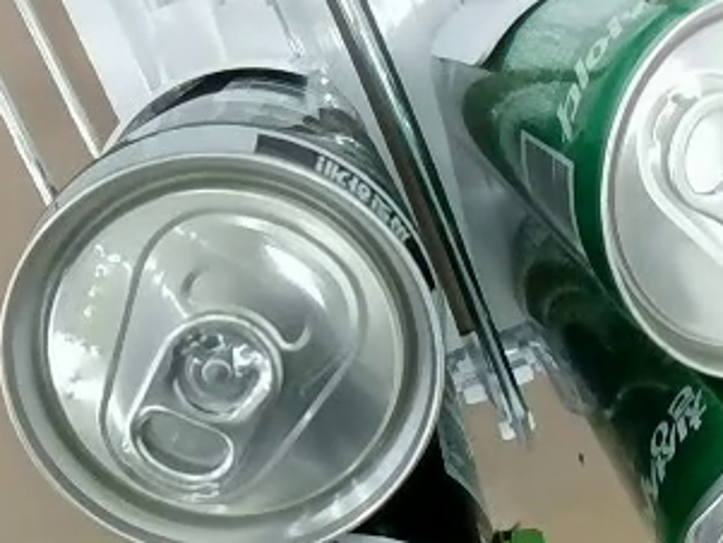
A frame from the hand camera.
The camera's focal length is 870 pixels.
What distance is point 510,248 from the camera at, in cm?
Approximately 24.1 cm.
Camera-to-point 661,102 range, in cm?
Depth: 10.1 cm.
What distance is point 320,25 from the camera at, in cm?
Approximately 22.4 cm.
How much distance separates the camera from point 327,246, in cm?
I'd estimate 9.8 cm.
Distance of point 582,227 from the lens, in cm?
It's roughly 11.1 cm from the lens.
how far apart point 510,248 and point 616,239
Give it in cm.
Somewhere around 13.7 cm.
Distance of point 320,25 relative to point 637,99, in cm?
Just about 13.8 cm.
